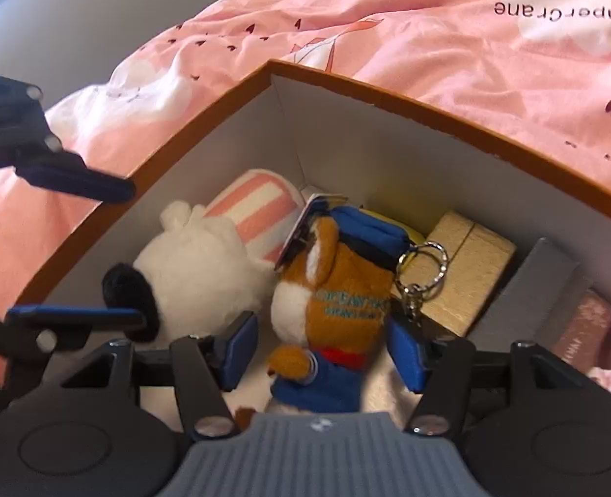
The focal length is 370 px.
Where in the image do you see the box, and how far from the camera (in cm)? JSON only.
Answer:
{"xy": [419, 139], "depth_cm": 16.3}

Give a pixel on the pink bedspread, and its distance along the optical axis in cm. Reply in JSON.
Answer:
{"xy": [476, 48], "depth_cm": 30.0}

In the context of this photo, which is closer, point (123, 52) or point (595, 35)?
point (595, 35)

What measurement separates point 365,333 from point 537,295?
78 millimetres

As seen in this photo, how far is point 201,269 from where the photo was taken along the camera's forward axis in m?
0.169

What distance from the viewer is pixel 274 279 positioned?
0.184m

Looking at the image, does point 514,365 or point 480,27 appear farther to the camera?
point 480,27

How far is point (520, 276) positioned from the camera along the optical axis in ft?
0.467

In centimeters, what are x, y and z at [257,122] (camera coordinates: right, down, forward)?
(-3.1, -7.8, 21.9)

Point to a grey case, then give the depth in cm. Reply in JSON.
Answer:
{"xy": [540, 289], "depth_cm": 13.6}

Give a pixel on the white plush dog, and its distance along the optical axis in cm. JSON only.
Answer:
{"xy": [201, 265], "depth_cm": 16.9}

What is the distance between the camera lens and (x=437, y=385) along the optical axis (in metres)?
0.073

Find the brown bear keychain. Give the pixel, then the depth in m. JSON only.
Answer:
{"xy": [329, 309], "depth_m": 0.154}

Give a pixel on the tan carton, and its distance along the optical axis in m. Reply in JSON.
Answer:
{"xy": [471, 274], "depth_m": 0.166}

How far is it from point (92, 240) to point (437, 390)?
17.5cm

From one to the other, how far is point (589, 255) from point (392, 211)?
12.8 centimetres

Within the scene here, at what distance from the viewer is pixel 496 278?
0.529 ft

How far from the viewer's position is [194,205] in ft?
0.700

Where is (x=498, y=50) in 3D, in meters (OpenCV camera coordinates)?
(0.195, -0.200, 0.296)

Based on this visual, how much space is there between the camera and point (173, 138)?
18.0cm

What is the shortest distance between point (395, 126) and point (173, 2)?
1424 millimetres

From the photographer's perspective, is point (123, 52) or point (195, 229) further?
point (123, 52)

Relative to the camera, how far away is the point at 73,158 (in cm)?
13.4
